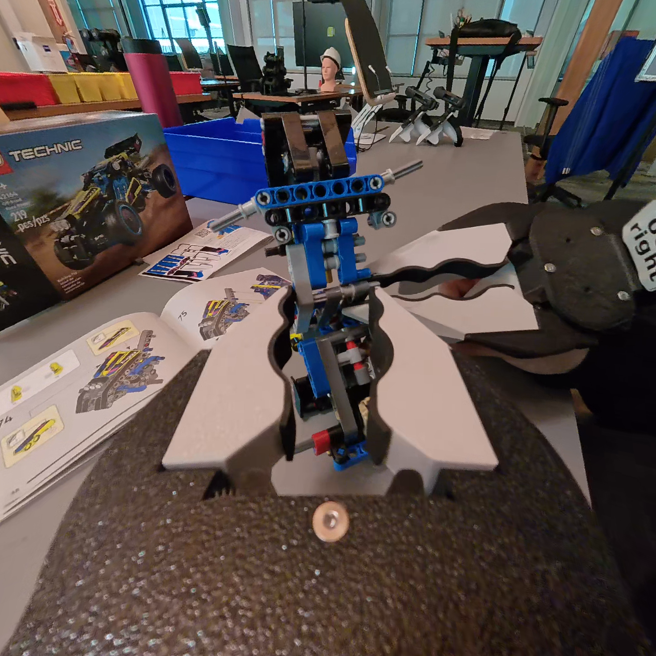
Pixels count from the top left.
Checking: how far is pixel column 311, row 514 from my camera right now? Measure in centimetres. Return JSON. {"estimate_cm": 5.2}
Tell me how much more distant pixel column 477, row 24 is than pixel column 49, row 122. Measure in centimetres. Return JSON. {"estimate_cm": 165.0}
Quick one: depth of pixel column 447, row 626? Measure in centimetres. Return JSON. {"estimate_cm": 4.0}
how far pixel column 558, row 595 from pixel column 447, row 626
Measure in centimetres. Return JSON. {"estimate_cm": 1.8}
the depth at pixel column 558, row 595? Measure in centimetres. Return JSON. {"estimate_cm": 4.3}
